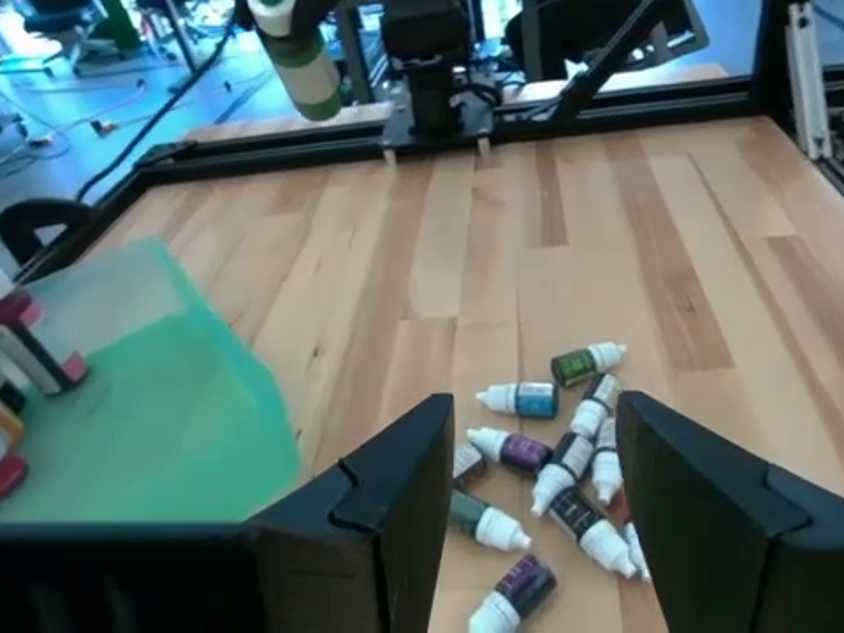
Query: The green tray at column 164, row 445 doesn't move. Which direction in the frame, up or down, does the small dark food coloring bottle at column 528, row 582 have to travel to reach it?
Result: up
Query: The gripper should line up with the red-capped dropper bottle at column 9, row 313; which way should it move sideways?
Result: left
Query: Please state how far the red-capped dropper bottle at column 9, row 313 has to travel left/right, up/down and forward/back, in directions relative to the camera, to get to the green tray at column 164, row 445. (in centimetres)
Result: right 10.8 centimeters, then down 8.4 centimeters, then back 1.0 centimeters
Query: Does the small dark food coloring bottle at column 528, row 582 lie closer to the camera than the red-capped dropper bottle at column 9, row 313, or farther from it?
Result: closer
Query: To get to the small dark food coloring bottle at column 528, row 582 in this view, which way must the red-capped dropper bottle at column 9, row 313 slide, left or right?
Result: right
